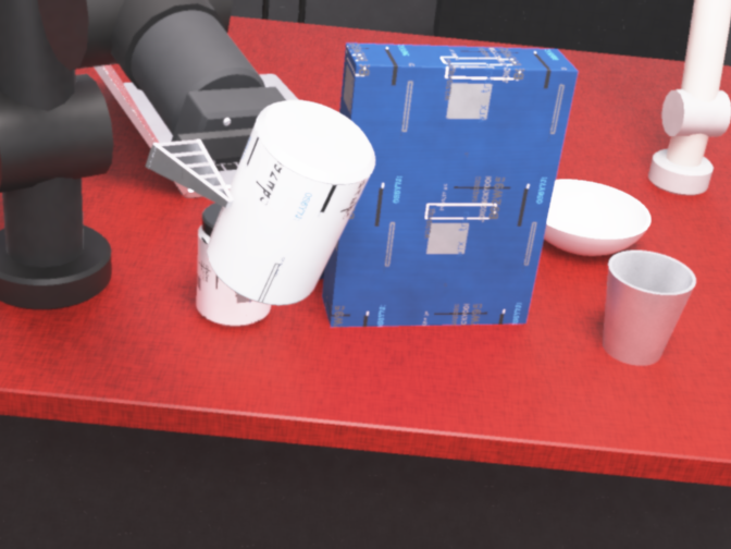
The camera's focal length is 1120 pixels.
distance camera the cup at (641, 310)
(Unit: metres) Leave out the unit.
1.069
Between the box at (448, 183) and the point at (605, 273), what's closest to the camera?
box at (448, 183)
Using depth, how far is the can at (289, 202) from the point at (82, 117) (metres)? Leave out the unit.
0.461
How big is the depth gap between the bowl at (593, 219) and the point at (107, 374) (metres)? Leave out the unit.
0.348
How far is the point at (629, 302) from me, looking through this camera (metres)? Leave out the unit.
1.071
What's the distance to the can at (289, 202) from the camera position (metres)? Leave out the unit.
0.640
